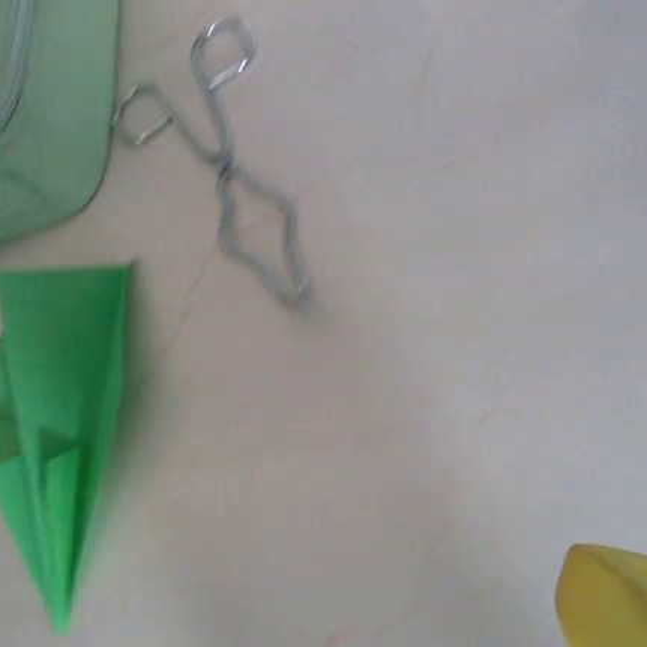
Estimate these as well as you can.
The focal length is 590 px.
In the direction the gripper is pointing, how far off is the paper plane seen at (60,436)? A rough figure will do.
197 millimetres
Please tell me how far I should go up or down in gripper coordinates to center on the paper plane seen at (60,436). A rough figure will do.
Down by 108 millimetres
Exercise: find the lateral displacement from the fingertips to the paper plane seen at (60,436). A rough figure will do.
Left by 111 millimetres
